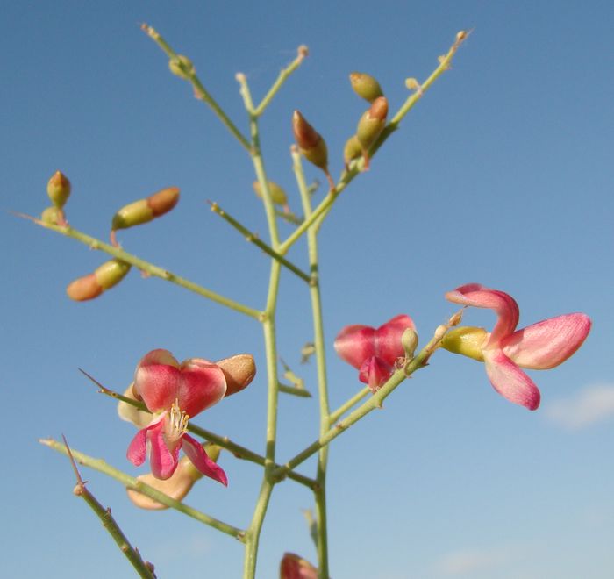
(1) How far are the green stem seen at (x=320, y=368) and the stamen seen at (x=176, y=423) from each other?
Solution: 2.3 centimeters.
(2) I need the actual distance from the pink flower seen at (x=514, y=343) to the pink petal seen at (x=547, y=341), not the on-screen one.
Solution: 0.3 centimeters.
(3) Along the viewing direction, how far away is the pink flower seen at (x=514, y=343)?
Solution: 8.5 centimeters.
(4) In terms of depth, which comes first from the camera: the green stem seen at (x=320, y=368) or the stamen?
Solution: The stamen.
